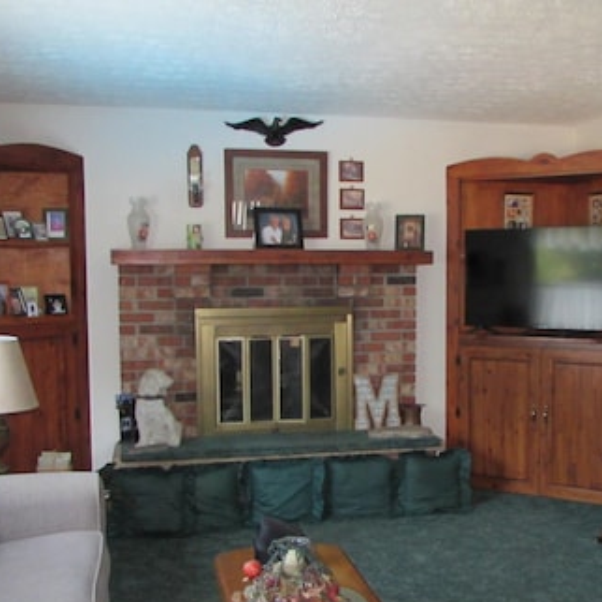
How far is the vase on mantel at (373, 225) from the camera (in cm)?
522.3
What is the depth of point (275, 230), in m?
5.059
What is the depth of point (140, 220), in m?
4.871
